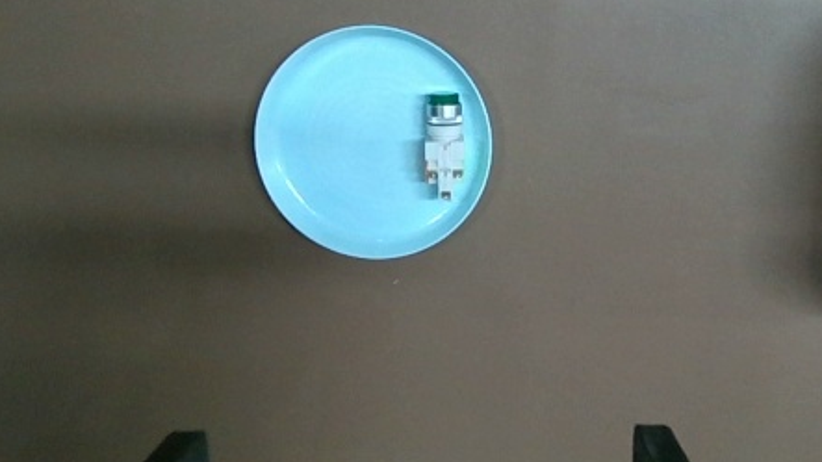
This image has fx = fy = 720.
i wonder if the blue plate is wider than 9.8 centimeters
(A) Yes
(B) No
Answer: (A) Yes
